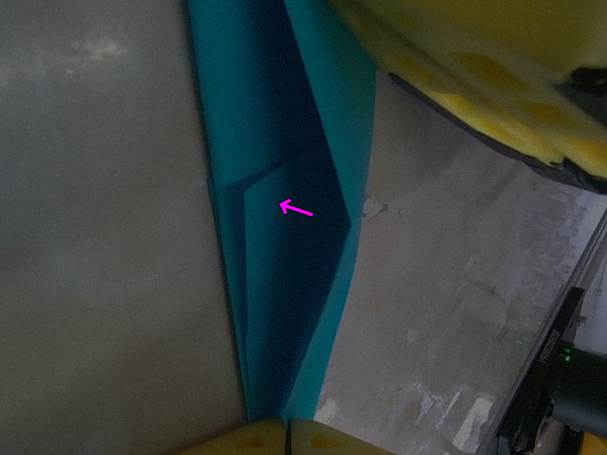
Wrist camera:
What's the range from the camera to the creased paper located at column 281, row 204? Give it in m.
0.079

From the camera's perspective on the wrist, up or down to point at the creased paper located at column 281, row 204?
up

